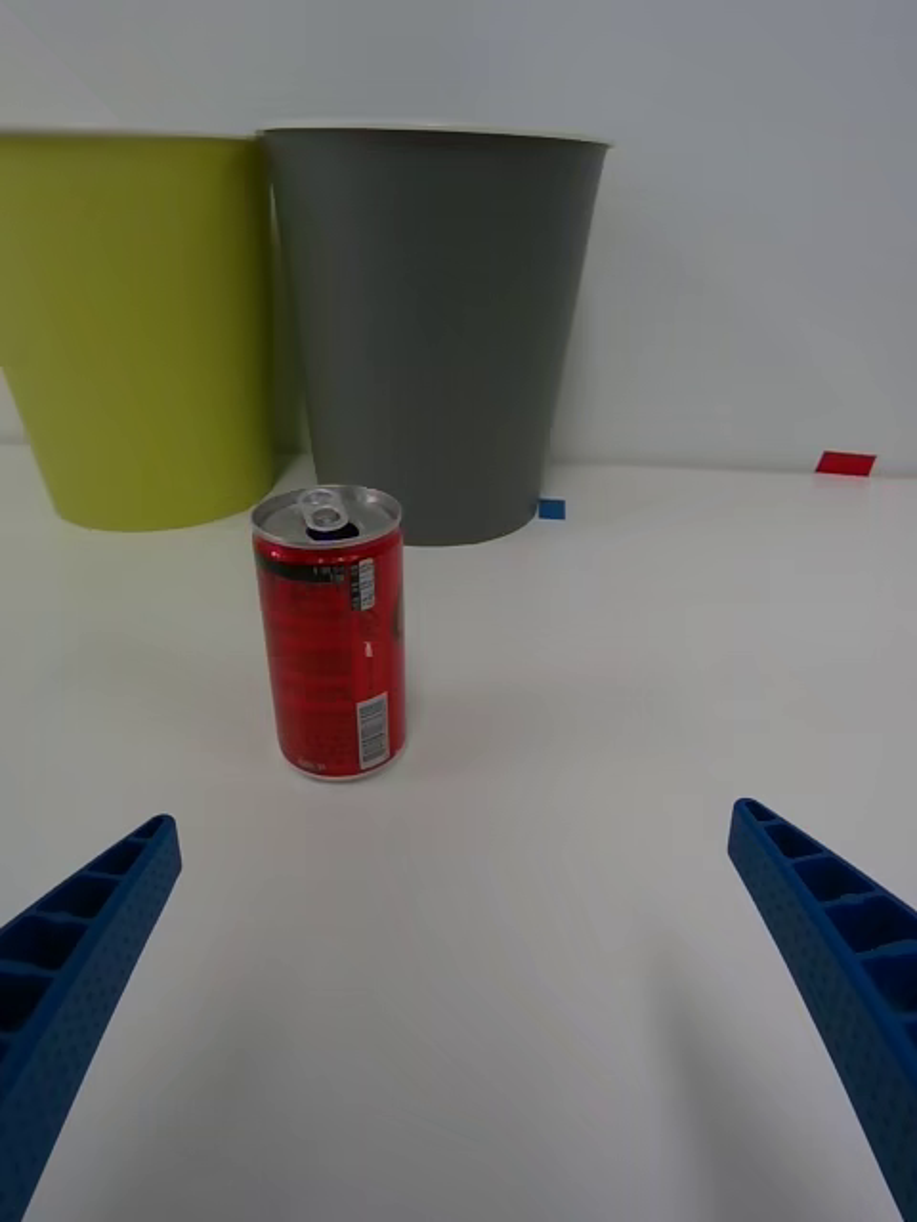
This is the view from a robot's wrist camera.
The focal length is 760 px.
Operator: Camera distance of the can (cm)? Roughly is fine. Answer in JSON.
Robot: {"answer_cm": 25}
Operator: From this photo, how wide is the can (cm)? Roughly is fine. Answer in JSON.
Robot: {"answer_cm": 5}
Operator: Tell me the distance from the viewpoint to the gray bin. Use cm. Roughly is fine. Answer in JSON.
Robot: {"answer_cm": 40}
